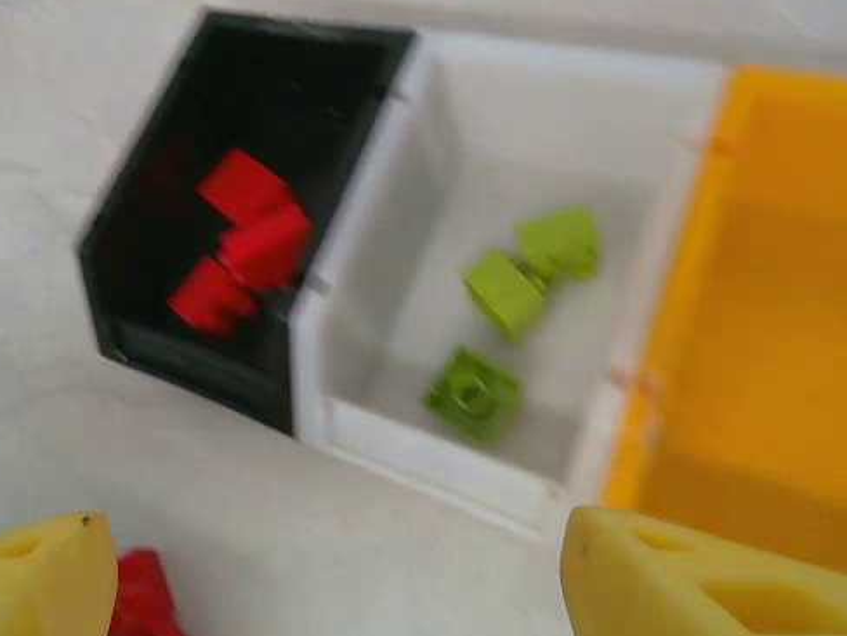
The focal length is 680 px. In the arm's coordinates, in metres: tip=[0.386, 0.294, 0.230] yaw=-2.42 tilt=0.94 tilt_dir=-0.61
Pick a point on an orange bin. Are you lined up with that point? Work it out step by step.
Orange bin: at (785, 303)
Spot straight below the gripper: (496, 589)
Gap right in the image ≈ 0.129 m
Gap up in the image ≈ 0.105 m
Image right, in the arm's axes = (cos(yaw), sin(yaw)) = (cos(-2.42), sin(-2.42)) = (-0.751, -0.661)
Image up, in the arm's axes = (-sin(yaw), cos(yaw)) = (0.661, -0.751)
Move = gap right · image right + gap up · image up = 0.129 · (-0.751, -0.661) + 0.105 · (0.661, -0.751) = (-0.027, -0.164) m
Goal = tip + move = (0.386, 0.294) + (-0.027, -0.164) = (0.359, 0.130) m
Length of the move = √((-0.027)² + (-0.164)²) = 0.166 m
Lined up (within 0.02 m)? 0.166 ≥ 0.02, so no
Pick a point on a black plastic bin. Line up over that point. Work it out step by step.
Black plastic bin: at (134, 244)
Spot straight below the gripper: (496, 589)
Gap right in the image ≈ -0.152 m
Gap up in the image ≈ 0.156 m
Image right, in the arm's axes = (cos(yaw), sin(yaw)) = (cos(-2.42), sin(-2.42)) = (-0.751, -0.661)
Image up, in the arm's axes = (-sin(yaw), cos(yaw)) = (0.661, -0.751)
Move = gap right · image right + gap up · image up = -0.152 · (-0.751, -0.661) + 0.156 · (0.661, -0.751) = (0.217, -0.017) m
Goal = tip + move = (0.386, 0.294) + (0.217, -0.017) = (0.603, 0.277) m
Length of the move = √(0.217² + (-0.017)²) = 0.218 m
Lined up to begin with (within 0.02 m)? 0.218 ≥ 0.02, so no
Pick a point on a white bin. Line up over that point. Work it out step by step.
White bin: at (474, 131)
Spot straight below the gripper: (496, 589)
Gap right in the image ≈ 0.015 m (measured in the arm's xy plane; from this camera angle, the point appears left of the landing spot)
Gap up in the image ≈ 0.203 m
Image right, in the arm's axes = (cos(yaw), sin(yaw)) = (cos(-2.42), sin(-2.42)) = (-0.751, -0.661)
Image up, in the arm's axes = (-sin(yaw), cos(yaw)) = (0.661, -0.751)
Move = gap right · image right + gap up · image up = 0.015 · (-0.751, -0.661) + 0.203 · (0.661, -0.751) = (0.123, -0.162) m
Goal = tip + move = (0.386, 0.294) + (0.123, -0.162) = (0.509, 0.132) m
Length of the move = √(0.123² + (-0.162)²) = 0.203 m
Lined up to begin with (within 0.02 m)? 0.203 ≥ 0.02, so no
